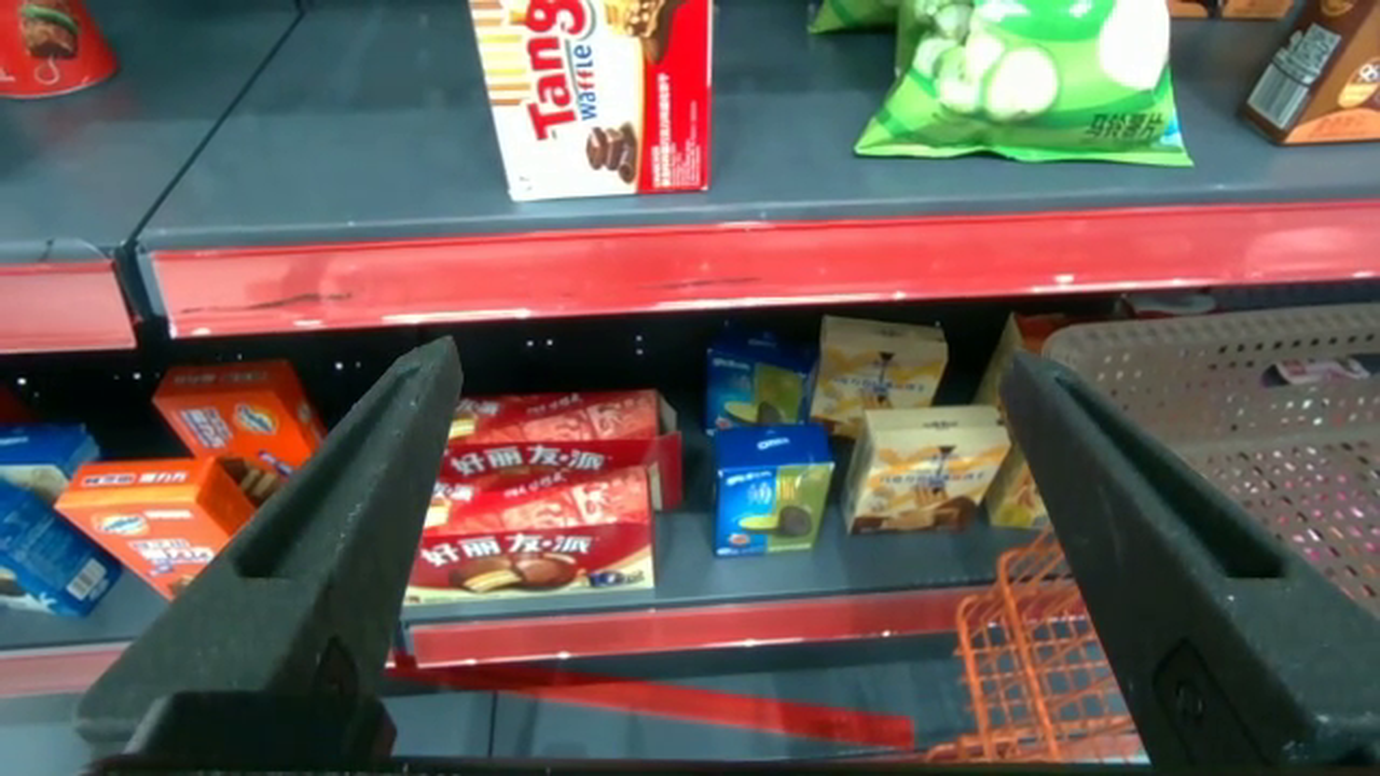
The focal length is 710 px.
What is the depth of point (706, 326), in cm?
73.2
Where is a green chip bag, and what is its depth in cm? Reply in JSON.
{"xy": [1031, 85], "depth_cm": 31.8}
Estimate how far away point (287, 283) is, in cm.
30.5
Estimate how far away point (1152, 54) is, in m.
0.32
